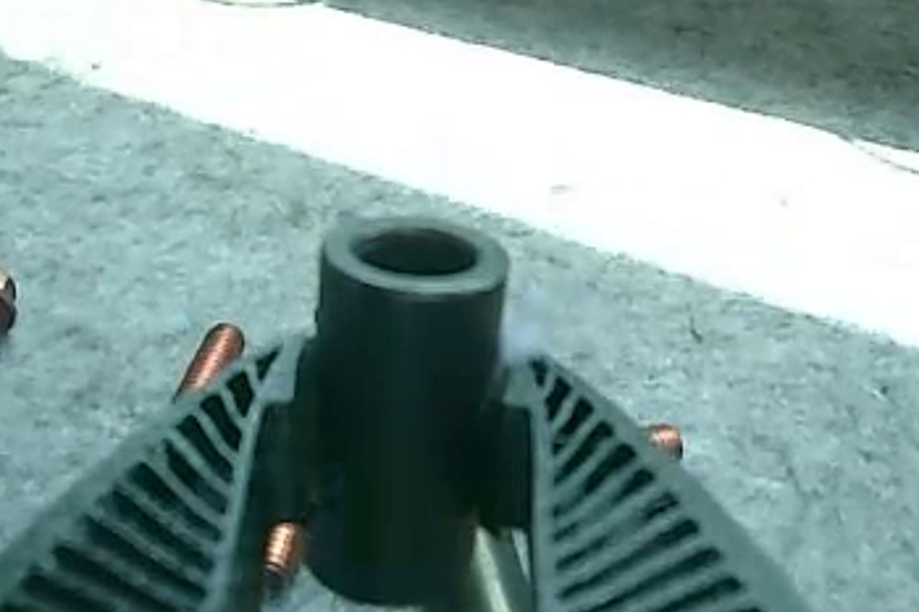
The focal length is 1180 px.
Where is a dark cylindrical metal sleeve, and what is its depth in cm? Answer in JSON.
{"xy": [403, 353], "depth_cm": 11.6}
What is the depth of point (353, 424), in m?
0.120
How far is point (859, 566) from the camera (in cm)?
24.5
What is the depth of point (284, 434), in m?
0.114
